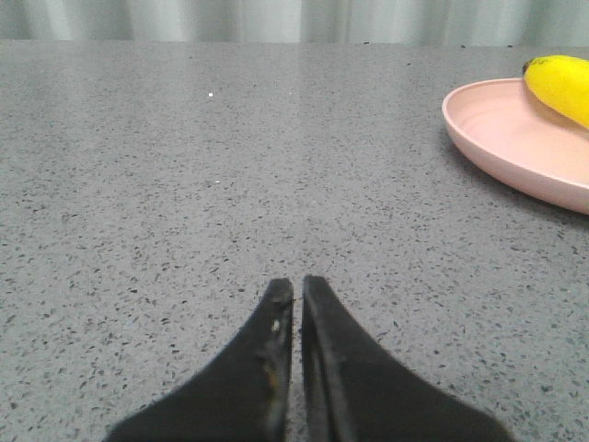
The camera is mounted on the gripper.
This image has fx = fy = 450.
(1) How far does the TCP still need to travel forward to reach the level of the banana seen at 557,78?
Solution: 0.249 m forward.
(2) Q: in the gripper's frame, how should the end effector translate to align with the banana seen at 557,78?
Solution: Go 0.197 m to the right and 0.039 m up.
